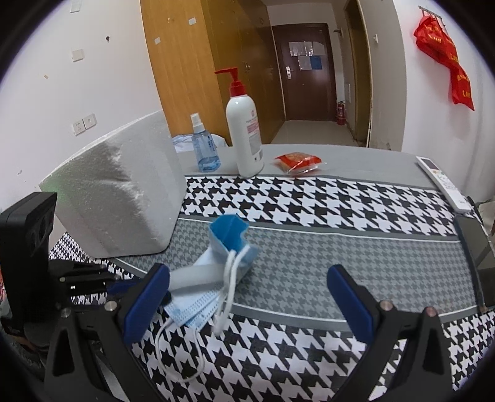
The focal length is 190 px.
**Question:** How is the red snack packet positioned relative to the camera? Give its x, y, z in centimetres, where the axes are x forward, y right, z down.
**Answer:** (31.1, 8.8, -8.5)

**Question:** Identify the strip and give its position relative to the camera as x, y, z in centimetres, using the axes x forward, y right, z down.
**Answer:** (16.5, -4.6, 6.0)

